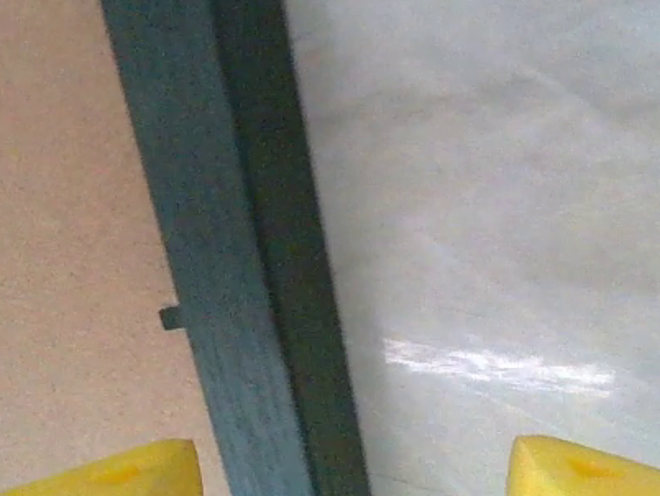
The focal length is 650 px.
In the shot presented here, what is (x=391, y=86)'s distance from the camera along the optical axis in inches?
4.26

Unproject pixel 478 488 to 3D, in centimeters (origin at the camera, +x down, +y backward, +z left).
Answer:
(5.0, -13.6, -3.1)

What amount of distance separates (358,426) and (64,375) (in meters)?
0.076

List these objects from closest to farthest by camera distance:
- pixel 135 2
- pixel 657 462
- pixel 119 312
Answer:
pixel 135 2 → pixel 657 462 → pixel 119 312

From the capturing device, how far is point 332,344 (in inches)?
5.02

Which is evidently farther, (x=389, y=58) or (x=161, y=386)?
(x=161, y=386)

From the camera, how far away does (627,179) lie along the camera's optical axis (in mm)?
102

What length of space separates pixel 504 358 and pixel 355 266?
0.109 ft

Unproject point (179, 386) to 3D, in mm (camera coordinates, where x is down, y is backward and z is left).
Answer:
(32, -151, 35)

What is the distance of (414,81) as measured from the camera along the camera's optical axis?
0.350ft

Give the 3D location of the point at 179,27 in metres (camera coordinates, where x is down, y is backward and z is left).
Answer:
(-0.034, -0.097, 0.023)

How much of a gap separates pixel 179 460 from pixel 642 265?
79 mm

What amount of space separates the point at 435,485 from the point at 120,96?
0.104 meters

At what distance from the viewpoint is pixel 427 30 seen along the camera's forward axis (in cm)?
10.3

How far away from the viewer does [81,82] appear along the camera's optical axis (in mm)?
127

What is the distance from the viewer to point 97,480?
79 millimetres

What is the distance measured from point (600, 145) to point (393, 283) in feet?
0.145

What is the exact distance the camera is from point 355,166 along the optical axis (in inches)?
4.58

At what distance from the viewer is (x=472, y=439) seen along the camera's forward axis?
0.132 metres

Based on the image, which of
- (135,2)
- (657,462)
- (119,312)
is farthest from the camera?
(119,312)

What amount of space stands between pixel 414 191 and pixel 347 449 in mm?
56

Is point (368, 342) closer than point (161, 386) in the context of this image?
Yes
